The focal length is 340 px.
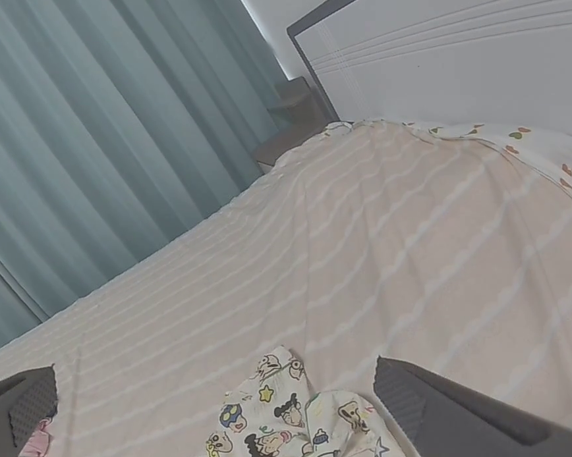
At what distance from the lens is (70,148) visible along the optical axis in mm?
1290

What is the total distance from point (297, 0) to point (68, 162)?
1175 mm

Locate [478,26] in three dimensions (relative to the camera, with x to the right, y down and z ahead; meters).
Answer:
(0.377, -0.360, 0.549)

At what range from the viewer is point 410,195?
0.57 meters

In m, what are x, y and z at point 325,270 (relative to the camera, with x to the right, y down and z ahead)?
(0.073, 0.078, 0.637)

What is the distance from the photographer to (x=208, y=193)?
1.61m

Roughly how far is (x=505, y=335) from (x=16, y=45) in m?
1.82

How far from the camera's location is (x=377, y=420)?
0.36 meters

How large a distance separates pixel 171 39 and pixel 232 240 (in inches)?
39.71

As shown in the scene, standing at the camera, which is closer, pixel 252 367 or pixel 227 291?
pixel 252 367

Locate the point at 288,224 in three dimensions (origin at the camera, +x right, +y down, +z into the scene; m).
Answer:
(0.007, -0.009, 0.845)

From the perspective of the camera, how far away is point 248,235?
988mm

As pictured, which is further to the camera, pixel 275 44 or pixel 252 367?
pixel 275 44

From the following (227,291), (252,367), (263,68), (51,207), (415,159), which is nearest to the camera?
(252,367)

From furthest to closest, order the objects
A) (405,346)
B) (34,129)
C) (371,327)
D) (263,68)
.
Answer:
(263,68) > (34,129) > (371,327) > (405,346)

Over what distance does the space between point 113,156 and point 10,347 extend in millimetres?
1018

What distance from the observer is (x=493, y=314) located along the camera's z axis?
385 millimetres

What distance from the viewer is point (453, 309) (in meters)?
0.42

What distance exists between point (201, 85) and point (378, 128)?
959 millimetres

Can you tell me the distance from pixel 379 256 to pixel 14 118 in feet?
5.11

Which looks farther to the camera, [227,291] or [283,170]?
[283,170]

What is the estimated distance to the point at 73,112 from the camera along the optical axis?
4.080 feet

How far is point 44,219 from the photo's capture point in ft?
4.37
